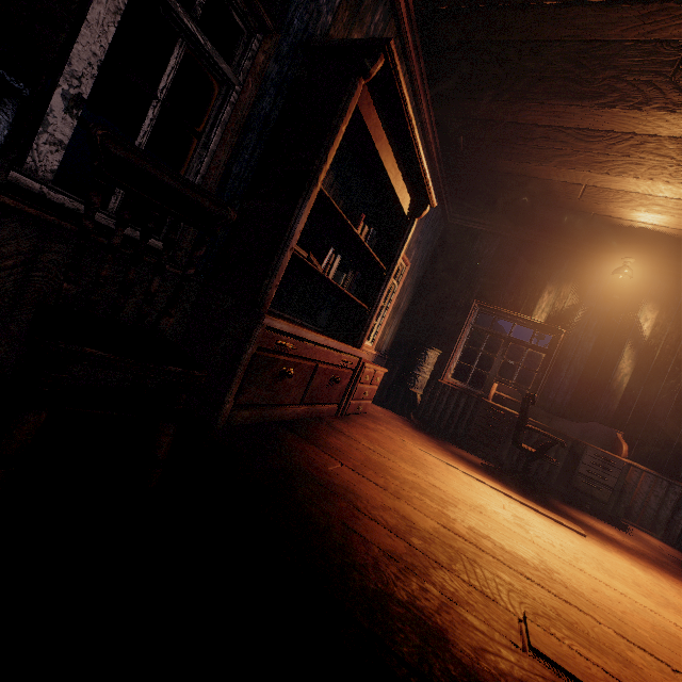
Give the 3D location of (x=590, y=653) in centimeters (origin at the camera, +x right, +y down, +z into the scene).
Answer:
(109, 136, 148)

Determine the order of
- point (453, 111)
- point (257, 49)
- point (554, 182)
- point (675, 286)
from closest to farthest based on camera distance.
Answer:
point (257, 49), point (453, 111), point (554, 182), point (675, 286)

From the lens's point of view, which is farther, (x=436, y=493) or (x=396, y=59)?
(x=436, y=493)

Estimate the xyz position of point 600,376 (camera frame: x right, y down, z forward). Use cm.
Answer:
(414, 57, 544)

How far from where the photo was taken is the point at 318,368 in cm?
309

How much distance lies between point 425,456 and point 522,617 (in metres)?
2.24

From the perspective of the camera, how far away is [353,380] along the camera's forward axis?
155 inches

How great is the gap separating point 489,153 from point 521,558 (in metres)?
4.74

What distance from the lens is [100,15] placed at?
58.7 inches

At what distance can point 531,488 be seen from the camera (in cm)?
434

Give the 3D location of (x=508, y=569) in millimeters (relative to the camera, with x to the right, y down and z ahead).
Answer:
(973, 1326, 1978)

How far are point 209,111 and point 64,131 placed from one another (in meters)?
0.84

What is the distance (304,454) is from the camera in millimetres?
2371

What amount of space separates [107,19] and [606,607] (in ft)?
13.2

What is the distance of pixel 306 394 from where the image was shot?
10.2 feet

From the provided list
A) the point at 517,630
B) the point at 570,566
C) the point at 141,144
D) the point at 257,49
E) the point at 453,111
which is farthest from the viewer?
the point at 453,111

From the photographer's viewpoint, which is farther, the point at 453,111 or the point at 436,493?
the point at 453,111

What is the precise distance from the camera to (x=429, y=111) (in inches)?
168

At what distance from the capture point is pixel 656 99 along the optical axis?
10.1 ft

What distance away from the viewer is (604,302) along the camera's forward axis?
5570 millimetres

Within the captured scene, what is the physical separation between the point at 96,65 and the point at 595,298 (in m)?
6.73

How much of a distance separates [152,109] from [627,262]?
6.68 meters
